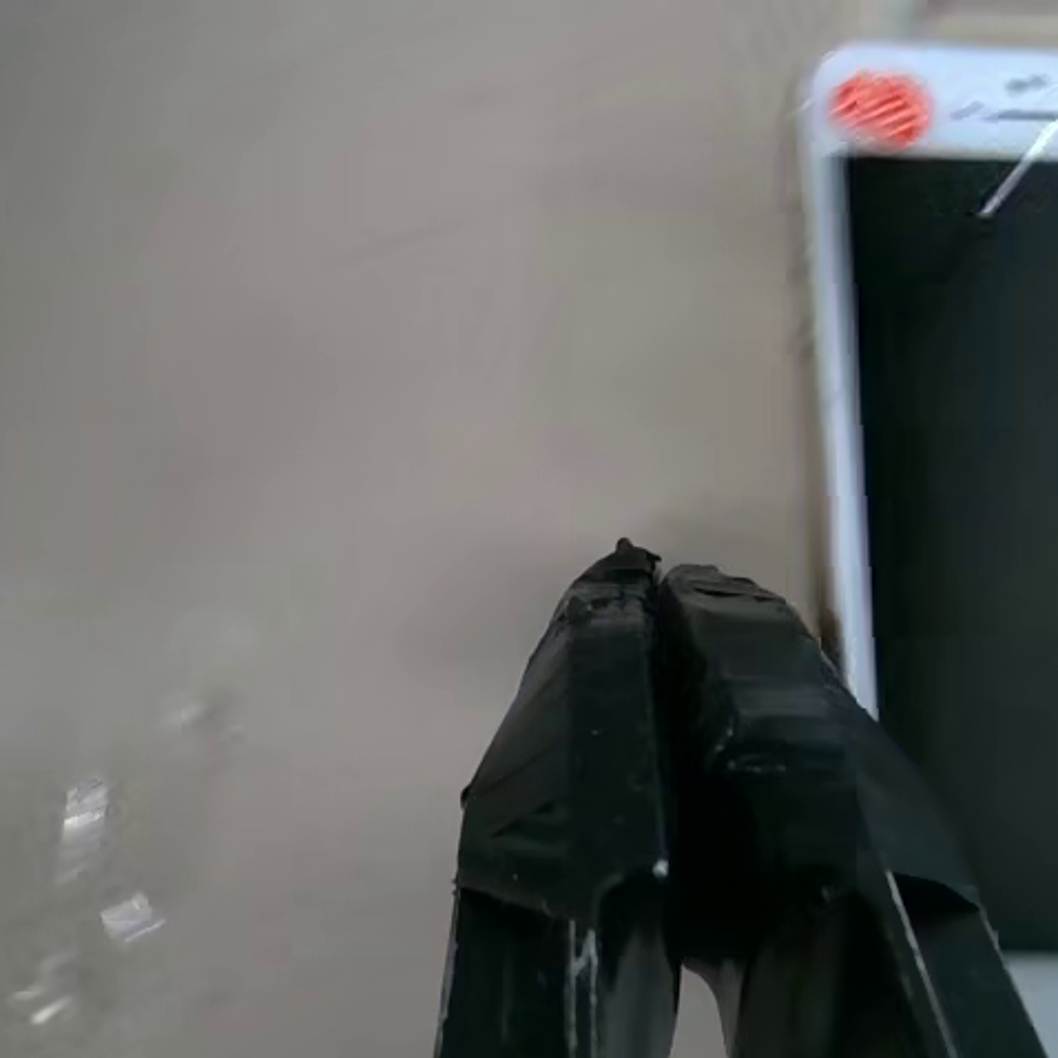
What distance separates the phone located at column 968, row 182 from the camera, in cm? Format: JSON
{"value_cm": 11.9}
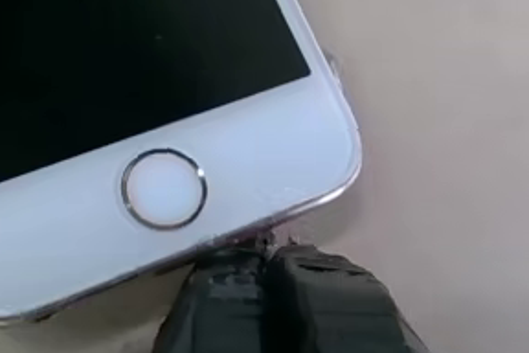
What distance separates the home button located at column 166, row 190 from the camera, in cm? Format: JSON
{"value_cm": 9.5}
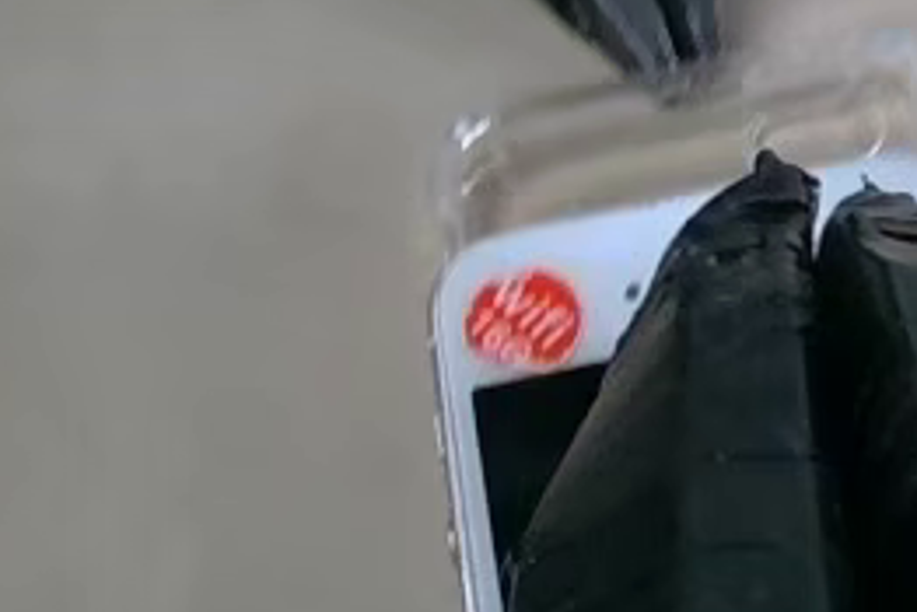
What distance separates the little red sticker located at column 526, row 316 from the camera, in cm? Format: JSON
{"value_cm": 14.1}
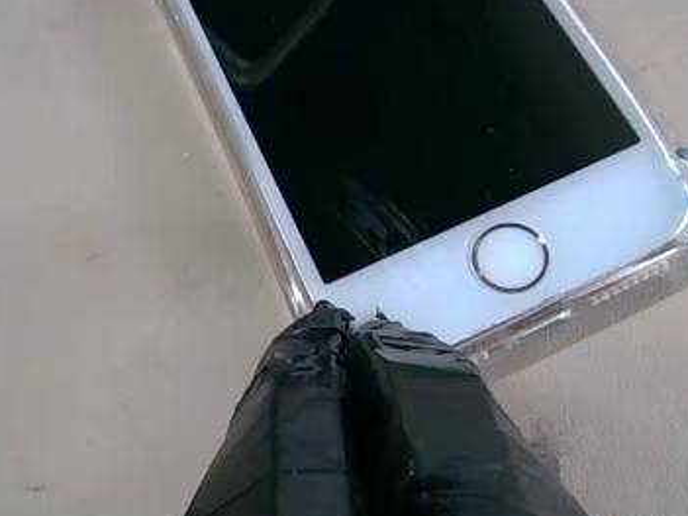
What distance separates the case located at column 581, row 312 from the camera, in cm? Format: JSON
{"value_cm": 10.5}
